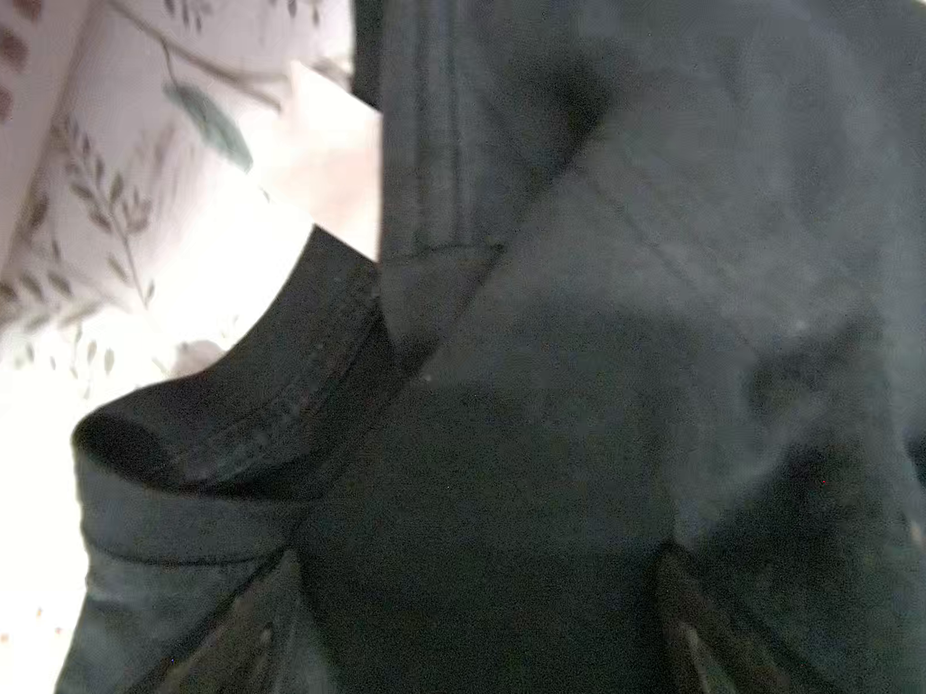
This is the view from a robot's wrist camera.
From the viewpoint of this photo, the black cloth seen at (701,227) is 8.2 cm away.
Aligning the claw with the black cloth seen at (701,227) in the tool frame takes 4.9 cm right and 7.2 cm up.
